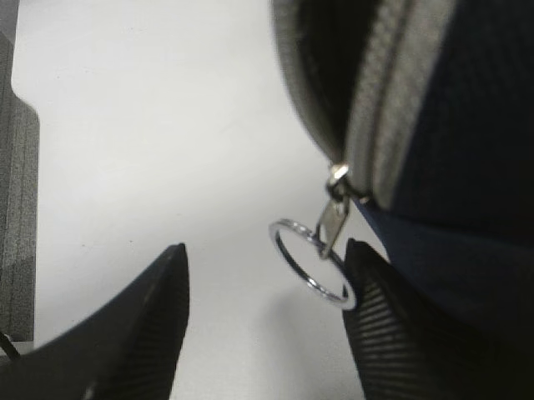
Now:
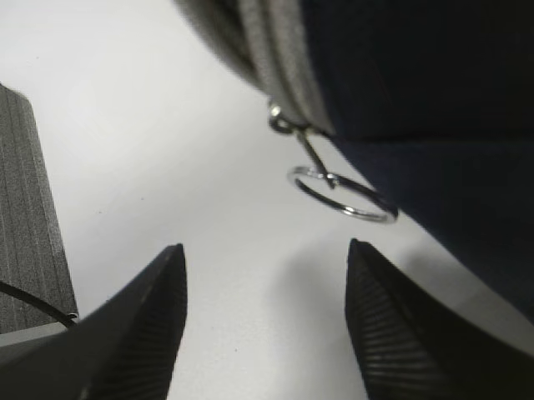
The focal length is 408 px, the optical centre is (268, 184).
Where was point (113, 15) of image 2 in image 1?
[146, 50]
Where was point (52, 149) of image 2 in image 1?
[53, 161]
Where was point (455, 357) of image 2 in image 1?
on the gripper
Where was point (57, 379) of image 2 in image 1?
on the gripper
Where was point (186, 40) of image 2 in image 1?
[212, 88]
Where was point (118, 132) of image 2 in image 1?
[125, 159]
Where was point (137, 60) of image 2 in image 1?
[160, 96]
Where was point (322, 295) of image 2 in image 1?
[302, 369]
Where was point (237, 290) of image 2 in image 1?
[213, 346]
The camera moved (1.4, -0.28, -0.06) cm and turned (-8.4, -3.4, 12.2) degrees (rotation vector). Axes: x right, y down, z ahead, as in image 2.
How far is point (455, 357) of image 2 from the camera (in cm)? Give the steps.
Match in image 1: it moves with the camera, so can't triangulate
Depth by eye ≈ 6.6 cm
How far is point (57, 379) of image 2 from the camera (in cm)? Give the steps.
Match in image 1: it moves with the camera, so can't triangulate
Depth by eye ≈ 6.0 cm
